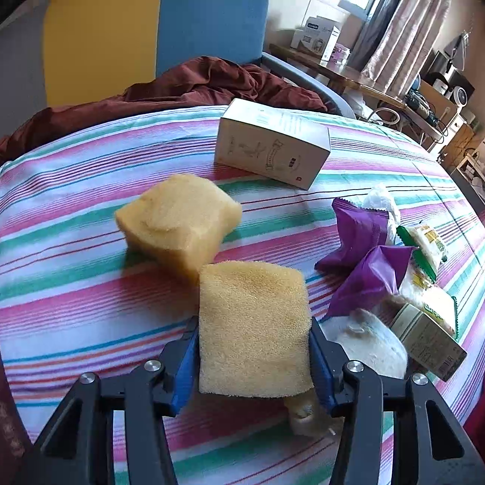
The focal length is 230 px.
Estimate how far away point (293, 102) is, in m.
0.422
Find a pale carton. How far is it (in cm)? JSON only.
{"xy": [275, 143], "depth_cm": 17.4}
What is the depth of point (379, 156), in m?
0.307
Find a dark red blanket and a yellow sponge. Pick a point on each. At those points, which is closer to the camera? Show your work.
Dark red blanket: pixel (203, 81), depth ≈ 32.9 cm
Yellow sponge: pixel (254, 313), depth ≈ 10.2 cm
Comparison: 10.2 < 32.9
Closer: yellow sponge
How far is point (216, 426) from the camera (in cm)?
10.2
